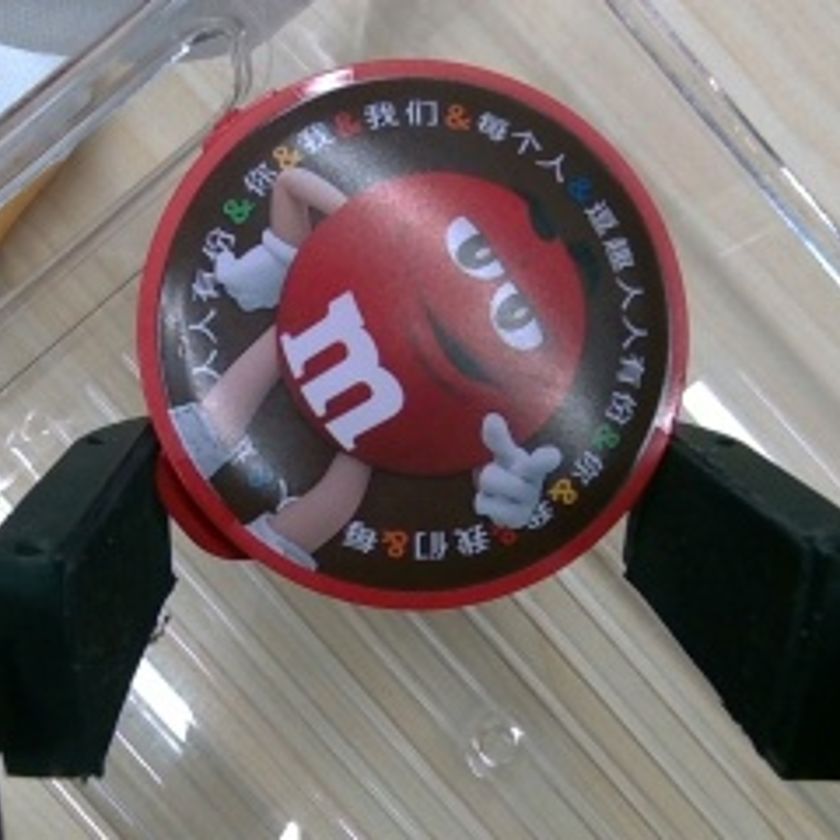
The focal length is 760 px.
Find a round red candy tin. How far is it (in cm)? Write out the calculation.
Position in the image: (414, 306)
Edge pixels: (413, 61), (413, 607)
Size in pixels = 607 - 61 = 546 px
Real size ≈ 5.6 cm
Distance from the camera = focal length * real size / size in pixels = 760 * 5.6 / 546 = 7.8 cm
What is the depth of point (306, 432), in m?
0.078
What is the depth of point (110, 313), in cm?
16.3
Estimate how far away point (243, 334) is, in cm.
7.8
